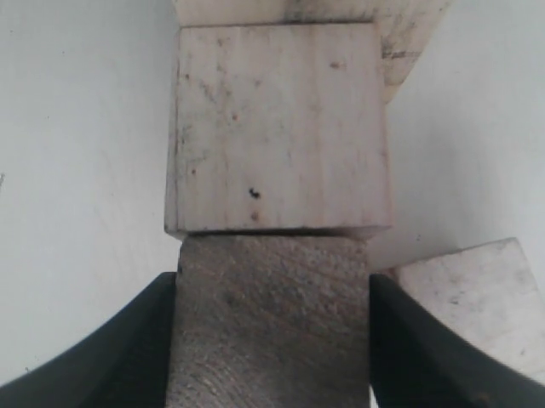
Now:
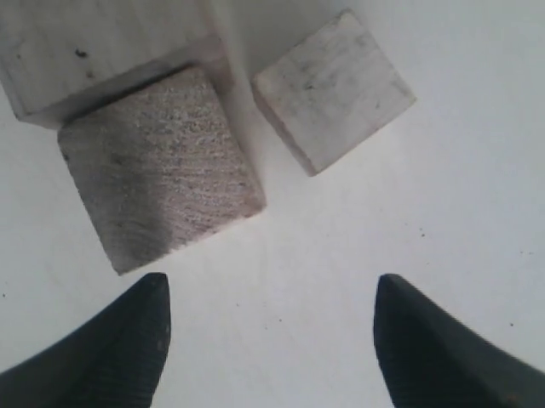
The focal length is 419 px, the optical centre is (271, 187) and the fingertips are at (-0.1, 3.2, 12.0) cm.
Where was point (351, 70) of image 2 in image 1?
[504, 303]
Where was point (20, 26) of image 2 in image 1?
[208, 145]
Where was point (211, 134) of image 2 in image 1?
[347, 325]
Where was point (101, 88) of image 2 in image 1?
[256, 230]
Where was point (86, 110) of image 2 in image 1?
[225, 232]
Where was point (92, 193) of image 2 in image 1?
[186, 323]
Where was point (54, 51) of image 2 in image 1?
[229, 180]
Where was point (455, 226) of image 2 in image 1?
out of view
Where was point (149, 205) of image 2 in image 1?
[239, 371]
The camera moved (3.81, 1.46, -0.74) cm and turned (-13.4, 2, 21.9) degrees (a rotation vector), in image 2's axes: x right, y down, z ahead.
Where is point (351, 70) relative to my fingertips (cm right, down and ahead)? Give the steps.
Same point in image 1: (504, 303)
Lens distortion: small
Corrected for the turn = (504, 303) rotated by (13.4, -2, -21.9) degrees = (490, 115)
Parallax in x = 490 - 351 = 139 px
Pixels from centre = 490 - 271 = 219 px
Depth = (focal length * move right - pixels from centre * move ahead) / parallax = (419 * 3.81 - 219 * (-0.74)) / 139 = (1596.39 - (-162.06)) / 139 = 1758.45 / 139 = 12.7 cm
Right of the camera = (x - centre x) * depth / focal length = (351 - 271) * 12.7 / 419 = 2.4 cm
Down from the camera = (y - centre y) * depth / focal length = (70 - 187) * 12.7 / 419 = -3.5 cm
Offset = (right, down, depth) - fingertips = (2.4, -3.5, 12.7) - (-0.1, 3.2, 12.0) = (2.5, -6.7, 0.7) cm
Between the fingers? no
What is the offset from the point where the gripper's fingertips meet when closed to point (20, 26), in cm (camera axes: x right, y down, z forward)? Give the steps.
Same point in image 1: (208, 145)
Lens distortion: small
Corrected for the turn = (208, 145) rotated by (13.4, -2, -21.9) degrees = (159, 75)
Parallax in x = 159 - 20 = 139 px
Pixels from centre = 159 - 271 = -112 px
Depth = (focal length * move right - pixels from centre * move ahead) / parallax = (419 * 3.81 - (-112) * (-0.74)) / 139 = (1596.39 - 82.88) / 139 = 1513.51 / 139 = 10.9 cm
Right of the camera: about -6.4 cm
Down from the camera: about -4.1 cm
Offset = (right, down, depth) - fingertips = (-6.4, -4.1, 10.9) - (-0.1, 3.2, 12.0) = (-6.3, -7.3, -1.1) cm
Between the fingers? no
